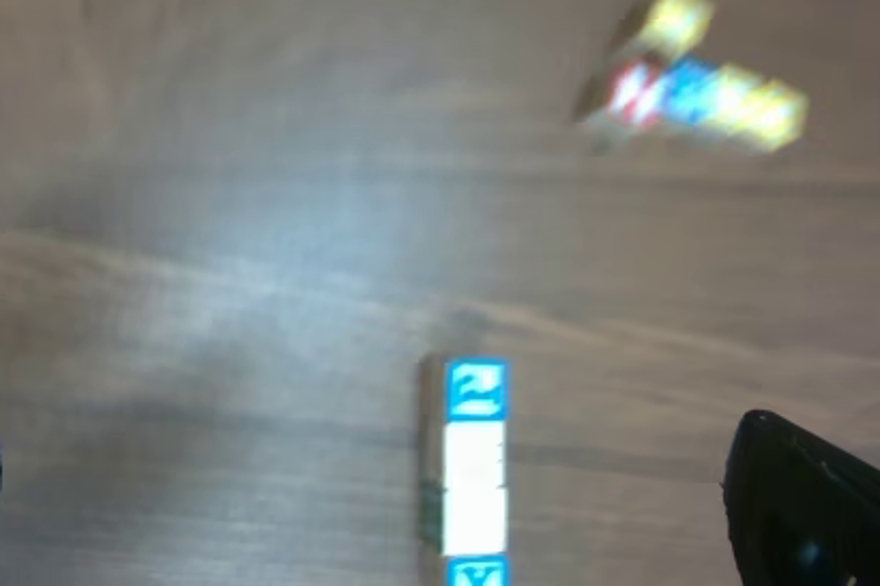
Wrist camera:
the blue-sided block at <475, 374> left-right offset ... right 6.0 centimetres
the blue-sided block at <475, 374> distance along gripper axis ... 19.5 centimetres
